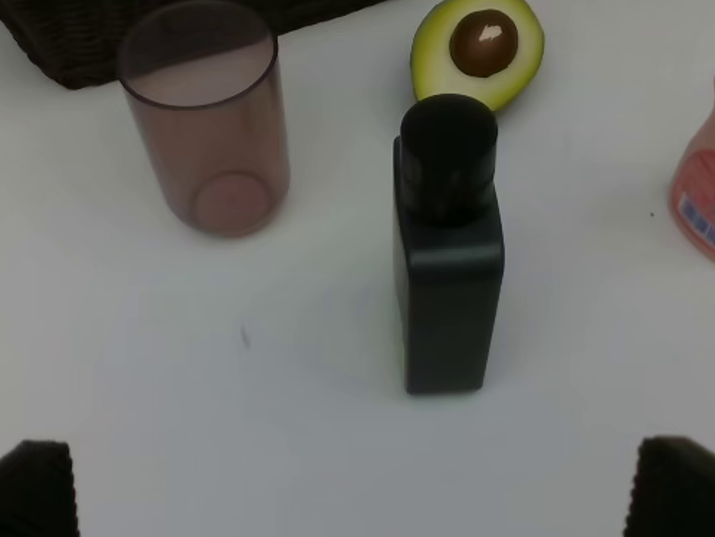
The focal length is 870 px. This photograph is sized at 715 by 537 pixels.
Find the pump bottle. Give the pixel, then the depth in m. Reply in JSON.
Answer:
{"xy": [445, 246], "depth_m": 0.289}

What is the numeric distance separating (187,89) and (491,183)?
0.140 m

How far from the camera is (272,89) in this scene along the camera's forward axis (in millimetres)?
360

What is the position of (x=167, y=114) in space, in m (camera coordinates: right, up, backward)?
(-0.075, 0.061, -0.342)

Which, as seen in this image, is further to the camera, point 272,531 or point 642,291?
point 642,291

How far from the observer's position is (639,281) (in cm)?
41.5

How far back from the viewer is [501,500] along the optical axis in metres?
0.353

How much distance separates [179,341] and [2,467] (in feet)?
0.934

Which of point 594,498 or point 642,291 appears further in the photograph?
point 642,291

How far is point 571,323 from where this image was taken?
40.0cm

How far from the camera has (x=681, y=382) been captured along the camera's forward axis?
0.385 m

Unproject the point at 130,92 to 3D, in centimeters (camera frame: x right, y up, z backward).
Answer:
(-9.0, 7.0, -34.4)

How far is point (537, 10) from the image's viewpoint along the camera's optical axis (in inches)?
20.69

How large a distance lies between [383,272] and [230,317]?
0.245 ft

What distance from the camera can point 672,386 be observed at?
0.384m

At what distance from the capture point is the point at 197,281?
409 millimetres

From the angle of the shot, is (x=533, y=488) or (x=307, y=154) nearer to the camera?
(x=533, y=488)

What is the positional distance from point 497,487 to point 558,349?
0.072 m
